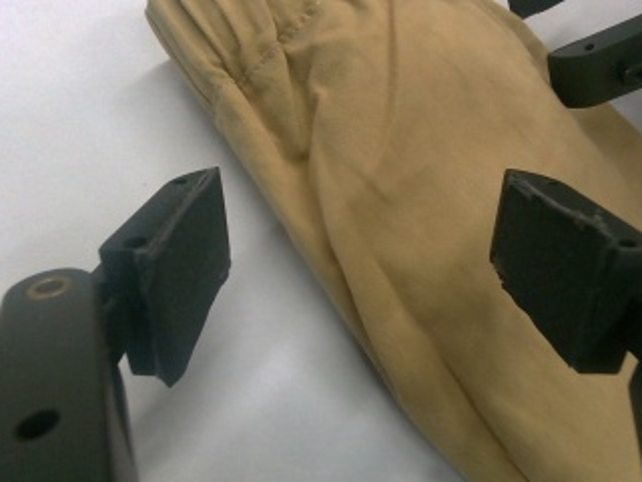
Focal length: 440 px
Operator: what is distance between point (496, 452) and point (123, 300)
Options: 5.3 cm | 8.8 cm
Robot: 8.8 cm
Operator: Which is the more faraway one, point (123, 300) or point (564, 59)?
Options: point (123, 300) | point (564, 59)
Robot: point (564, 59)
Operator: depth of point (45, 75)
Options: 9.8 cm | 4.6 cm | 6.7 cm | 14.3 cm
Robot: 14.3 cm
